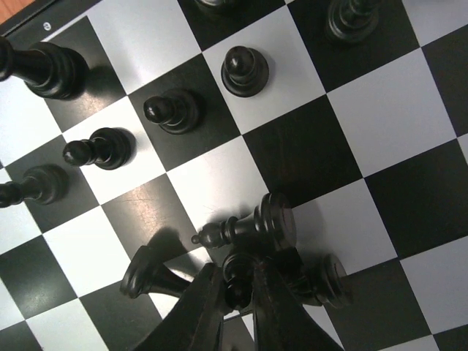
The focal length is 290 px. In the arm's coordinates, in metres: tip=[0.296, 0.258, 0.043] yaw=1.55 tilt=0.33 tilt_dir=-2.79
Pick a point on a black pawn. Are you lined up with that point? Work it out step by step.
Black pawn: pixel (244, 69)
Spot straight below the gripper: (237, 276)
Error right in the picture ≈ 0.004 m
Error up in the picture ≈ 0.064 m
Picture right, in the arm's axes = (cos(yaw), sin(yaw)) = (cos(1.55), sin(1.55)) = (0.021, 1.000)
Picture up, in the arm's axes = (-sin(yaw), cos(yaw)) = (-1.000, 0.021)
Move = error right × picture right + error up × picture up = 0.004 × (0.021, 1.000) + 0.064 × (-1.000, 0.021) = (-0.064, 0.005) m
Target = tip + move = (0.296, 0.258) + (-0.064, 0.005) = (0.232, 0.263) m
Length of the move = √((-0.064)² + 0.005²) = 0.064 m
Lined up (within 0.02 m)? 0.064 ≥ 0.02, so no
